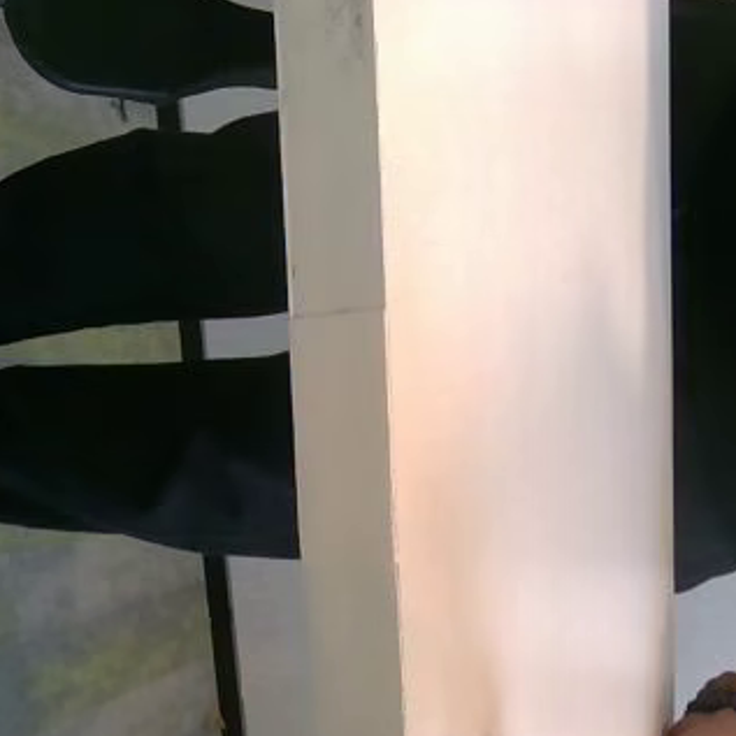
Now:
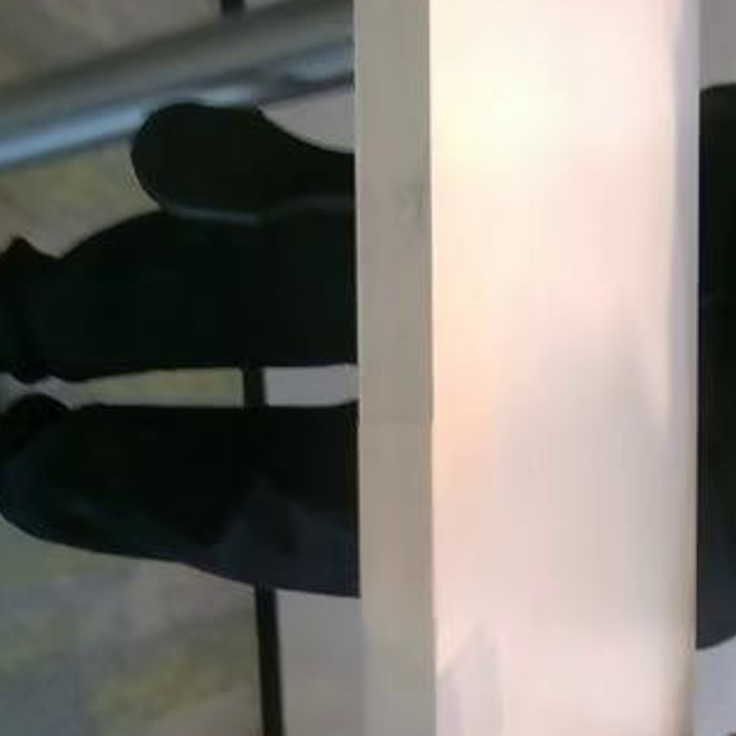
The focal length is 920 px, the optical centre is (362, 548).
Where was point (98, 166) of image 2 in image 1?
[10, 113]
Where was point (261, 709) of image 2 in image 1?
[216, 685]
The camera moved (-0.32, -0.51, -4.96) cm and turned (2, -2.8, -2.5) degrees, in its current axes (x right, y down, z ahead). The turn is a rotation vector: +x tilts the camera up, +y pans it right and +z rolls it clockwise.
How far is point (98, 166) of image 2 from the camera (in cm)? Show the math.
Same point in image 1: (10, 113)
Lens distortion: small
With the camera's turn undone = (10, 113) rotated by (-2, 2.8, 2.5) degrees = (84, 145)
Shift in y = 145 − 166 = -21 px
Pixels from centre = 145 − 548 = -403 px
Depth = (focal length × move down − pixels from centre × move ahead) / shift = (920 × (-0.51) − (-403) × (-4.96)) / (-21) = (-469.2 − 1998.88) / (-21) = -2468.08 / (-21) = 117.5 cm
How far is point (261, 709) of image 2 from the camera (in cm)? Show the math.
Same point in image 1: (216, 685)
Lens distortion: small
With the camera's turn undone = (216, 685) rotated by (-2, 2.8, 2.5) degrees = (255, 711)
Shift in x = 255 − 261 = -6 px, too small to triangulate
Estimated depth ≈ 155.1 cm
